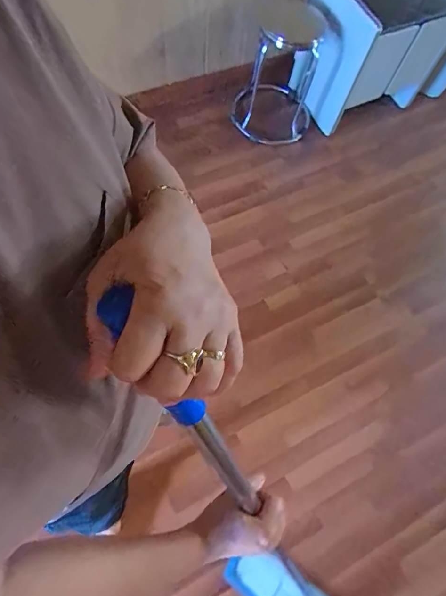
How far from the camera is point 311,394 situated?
128.3cm

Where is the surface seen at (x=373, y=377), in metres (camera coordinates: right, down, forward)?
(0.545, 0.291, 1.334)

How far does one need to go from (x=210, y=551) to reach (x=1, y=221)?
0.38m

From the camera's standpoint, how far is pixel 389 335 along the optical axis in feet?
4.55

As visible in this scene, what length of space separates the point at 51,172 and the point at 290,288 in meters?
1.30

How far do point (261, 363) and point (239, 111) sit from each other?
1.17m

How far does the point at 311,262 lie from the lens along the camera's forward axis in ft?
5.03

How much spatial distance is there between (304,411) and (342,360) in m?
0.23

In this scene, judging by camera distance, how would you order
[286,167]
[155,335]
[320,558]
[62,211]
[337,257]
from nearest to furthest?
1. [155,335]
2. [62,211]
3. [320,558]
4. [337,257]
5. [286,167]

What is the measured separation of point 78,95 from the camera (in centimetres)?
24.1

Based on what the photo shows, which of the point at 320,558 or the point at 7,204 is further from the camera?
the point at 320,558

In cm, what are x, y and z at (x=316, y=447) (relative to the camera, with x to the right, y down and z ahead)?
(32.4, 51.8, 125.8)

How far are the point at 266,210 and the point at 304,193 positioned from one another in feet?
0.68

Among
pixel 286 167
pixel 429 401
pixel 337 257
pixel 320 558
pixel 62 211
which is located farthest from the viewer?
pixel 286 167

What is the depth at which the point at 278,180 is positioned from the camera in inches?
70.02

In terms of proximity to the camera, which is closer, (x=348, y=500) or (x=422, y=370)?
(x=348, y=500)

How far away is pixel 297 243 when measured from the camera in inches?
63.14

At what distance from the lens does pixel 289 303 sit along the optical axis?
57.88 inches

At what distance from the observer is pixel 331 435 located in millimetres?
1277

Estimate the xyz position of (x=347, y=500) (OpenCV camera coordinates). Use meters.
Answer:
(0.426, 0.691, 1.236)

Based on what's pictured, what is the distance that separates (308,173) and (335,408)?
3.396 feet

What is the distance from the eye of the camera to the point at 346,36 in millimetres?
1540

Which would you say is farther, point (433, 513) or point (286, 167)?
point (286, 167)
